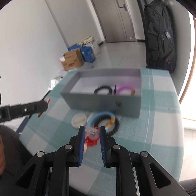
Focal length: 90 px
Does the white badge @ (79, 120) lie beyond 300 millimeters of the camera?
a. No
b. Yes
a.

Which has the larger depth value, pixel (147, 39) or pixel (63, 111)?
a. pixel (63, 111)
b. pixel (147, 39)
b.

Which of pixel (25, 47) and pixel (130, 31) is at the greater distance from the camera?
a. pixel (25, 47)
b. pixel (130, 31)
b.

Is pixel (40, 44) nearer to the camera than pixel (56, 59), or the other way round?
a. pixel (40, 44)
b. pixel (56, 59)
a.

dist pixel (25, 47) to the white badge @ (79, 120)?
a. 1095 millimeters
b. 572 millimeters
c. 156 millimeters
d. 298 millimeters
a.

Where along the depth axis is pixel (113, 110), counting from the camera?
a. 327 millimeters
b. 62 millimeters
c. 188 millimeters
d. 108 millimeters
c.

